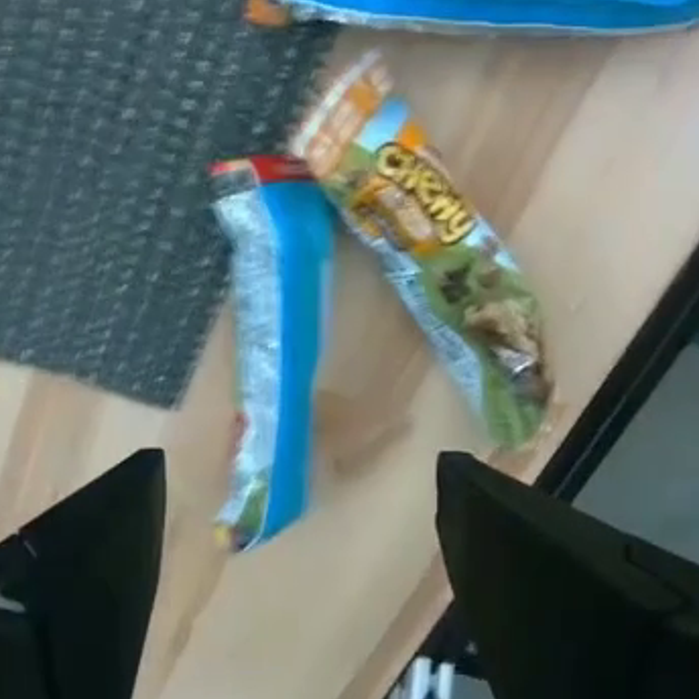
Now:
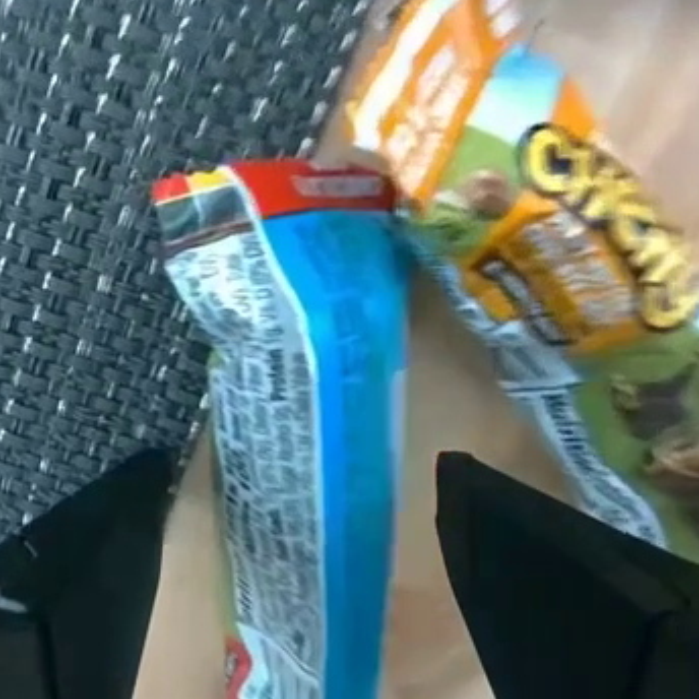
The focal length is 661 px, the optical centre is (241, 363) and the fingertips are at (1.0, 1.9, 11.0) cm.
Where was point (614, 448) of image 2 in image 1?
[442, 310]
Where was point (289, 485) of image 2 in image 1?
[267, 311]
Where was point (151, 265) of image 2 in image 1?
[201, 203]
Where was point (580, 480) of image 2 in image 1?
[432, 332]
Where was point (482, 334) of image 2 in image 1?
[367, 245]
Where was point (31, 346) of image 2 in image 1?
[140, 243]
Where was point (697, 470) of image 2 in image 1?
[483, 324]
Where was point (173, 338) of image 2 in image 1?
[212, 241]
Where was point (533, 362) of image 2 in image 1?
[396, 261]
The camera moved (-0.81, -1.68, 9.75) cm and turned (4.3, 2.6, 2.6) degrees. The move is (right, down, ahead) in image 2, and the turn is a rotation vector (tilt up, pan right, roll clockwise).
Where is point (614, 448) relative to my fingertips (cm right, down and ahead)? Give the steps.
Match in image 1: (442, 310)
Lens distortion: small
With the camera's turn undone = (442, 310) rotated by (-4.3, -2.6, -2.6) degrees = (408, 352)
Disparity in x = 408 - 614 = -206 px
Pixels from centre = 408 - 241 = 167 px
Depth = (focal length * move right - pixels from centre * move ahead) / disparity = (661 * (-0.81) - 167 * 9.75) / (-206) = (-535.41 - 1628.25) / (-206) = -2163.66 / (-206) = 10.5 cm
Right of the camera = (x - centre x) * depth / focal length = (614 - 241) * 10.5 / 661 = 5.9 cm
Down from the camera = (y - centre y) * depth / focal length = (448 - 363) * 10.5 / 661 = 1.4 cm
From the fingertips = (right, down, depth) - fingertips = (5.9, 1.4, 10.5) - (1.0, 1.9, 11.0) = (4.9, -0.5, -0.5) cm
Between the fingers? maybe
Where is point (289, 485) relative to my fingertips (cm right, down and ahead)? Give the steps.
Match in image 1: (267, 311)
Lens distortion: small
With the camera's turn undone = (267, 311) rotated by (-4.3, -2.6, -2.6) degrees = (236, 360)
Disparity in y = 360 - 485 = -125 px
Pixels from centre = 360 - 363 = -3 px
Depth = (focal length * move down - pixels from centre * move ahead) / disparity = (661 * (-1.68) - (-3) * 9.75) / (-125) = (-1110.48 - (-29.25)) / (-125) = -1081.23 / (-125) = 8.6 cm
Right of the camera = (x - centre x) * depth / focal length = (289 - 241) * 8.6 / 661 = 0.6 cm
Down from the camera = (y - centre y) * depth / focal length = (485 - 363) * 8.6 / 661 = 1.6 cm
From the fingertips = (right, down, depth) - fingertips = (0.6, 1.6, 8.6) - (1.0, 1.9, 11.0) = (-0.4, -0.3, -2.4) cm
Between the fingers? maybe
